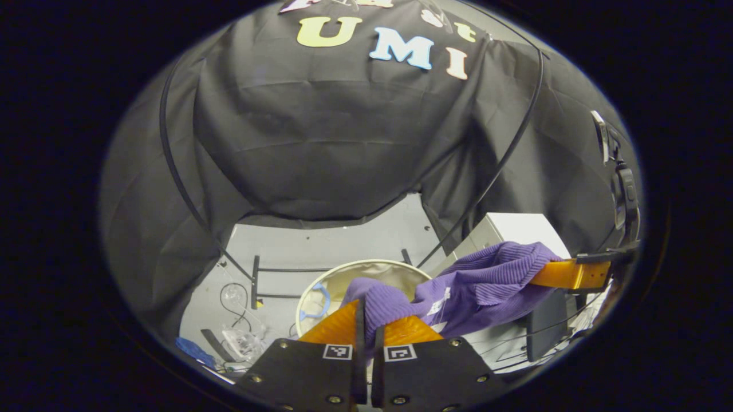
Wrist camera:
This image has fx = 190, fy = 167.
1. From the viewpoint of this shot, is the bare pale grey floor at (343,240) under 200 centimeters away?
Yes
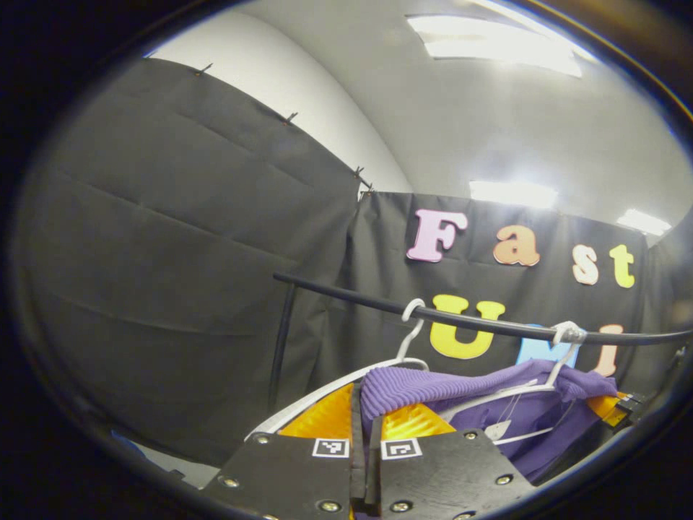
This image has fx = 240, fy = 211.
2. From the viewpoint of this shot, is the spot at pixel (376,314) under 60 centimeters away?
No
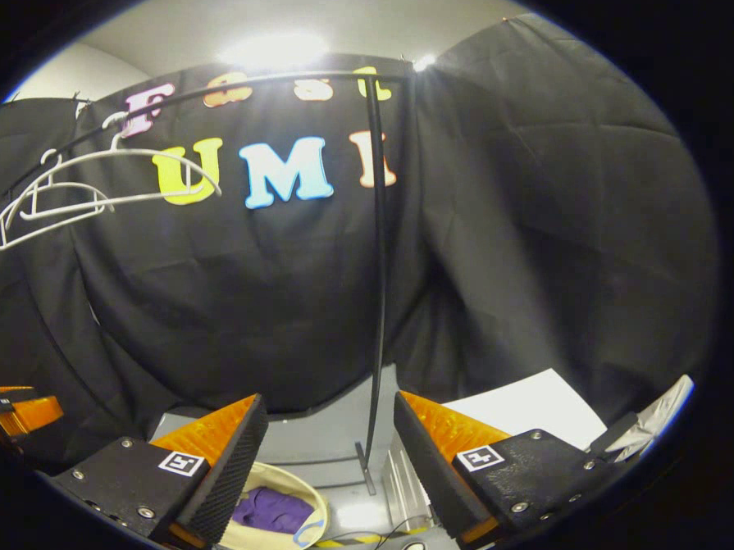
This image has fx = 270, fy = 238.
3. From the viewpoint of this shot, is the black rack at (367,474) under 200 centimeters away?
Yes
